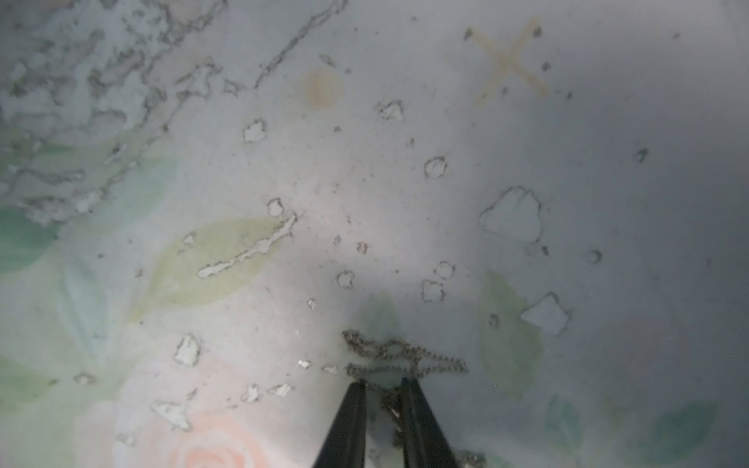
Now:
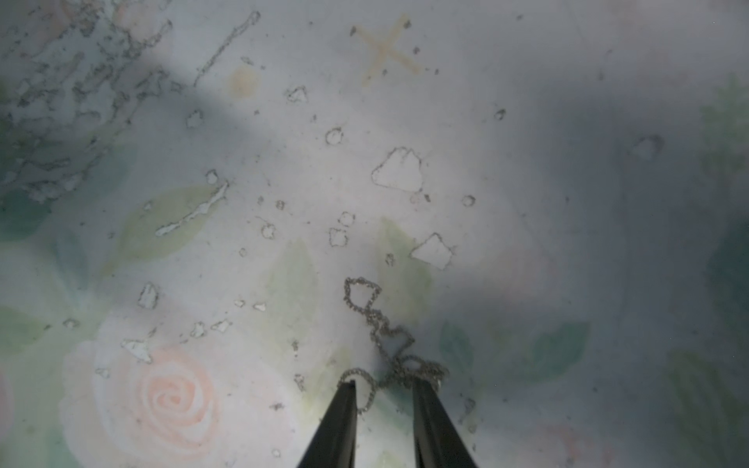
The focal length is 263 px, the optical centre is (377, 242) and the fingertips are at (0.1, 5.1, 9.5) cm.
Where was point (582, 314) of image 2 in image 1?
[713, 395]
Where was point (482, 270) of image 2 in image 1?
[602, 339]
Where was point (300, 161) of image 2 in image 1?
[391, 195]
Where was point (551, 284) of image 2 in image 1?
[680, 359]
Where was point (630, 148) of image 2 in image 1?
out of view
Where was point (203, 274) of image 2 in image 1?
[259, 327]
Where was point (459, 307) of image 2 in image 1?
[571, 380]
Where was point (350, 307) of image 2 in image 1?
[443, 375]
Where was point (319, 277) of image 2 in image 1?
[406, 337]
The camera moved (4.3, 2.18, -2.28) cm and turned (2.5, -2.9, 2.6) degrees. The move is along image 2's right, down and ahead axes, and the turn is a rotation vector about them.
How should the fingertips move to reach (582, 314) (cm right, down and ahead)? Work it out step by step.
In image 1: (713, 395)
Lens distortion: small
With the camera's turn undone = (713, 395) rotated by (-2.5, 2.9, -2.6) degrees = (768, 405)
Shift in x = 768 - 582 = 186 px
Pixels from centre = 768 - 377 = 391 px
Depth = (focal length * move right - pixels from centre * move ahead) / shift = (263 * 4.3 - 391 * (-2.28)) / 186 = (1130.9 - (-891.48)) / 186 = 2022.38 / 186 = 10.9 cm
Right of the camera ≈ 8.5 cm
Down from the camera ≈ 2.8 cm
From the fingertips = (right, down, depth) - fingertips = (8.5, 2.8, 10.9) - (0.1, 5.1, 9.5) = (8.4, -2.3, 1.4) cm
Between the fingers? no
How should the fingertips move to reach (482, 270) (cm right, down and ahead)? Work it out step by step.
In image 1: (602, 339)
Lens distortion: small
With the camera's turn undone = (602, 339) rotated by (-2.5, 2.9, -2.6) degrees = (635, 346)
Shift in x = 635 - 482 = 153 px
Pixels from centre = 635 - 377 = 258 px
Depth = (focal length * move right - pixels from centre * move ahead) / shift = (263 * 4.3 - 258 * (-2.28)) / 153 = (1130.9 - (-588.24)) / 153 = 1719.14 / 153 = 11.2 cm
Right of the camera = (x - centre x) * depth / focal length = (482 - 377) * 11.2 / 263 = 4.5 cm
Down from the camera = (y - centre y) * depth / focal length = (270 - 242) * 11.2 / 263 = 1.2 cm
From the fingertips = (right, down, depth) - fingertips = (4.5, 1.2, 11.2) - (0.1, 5.1, 9.5) = (4.4, -3.9, 1.7) cm
Between the fingers? no
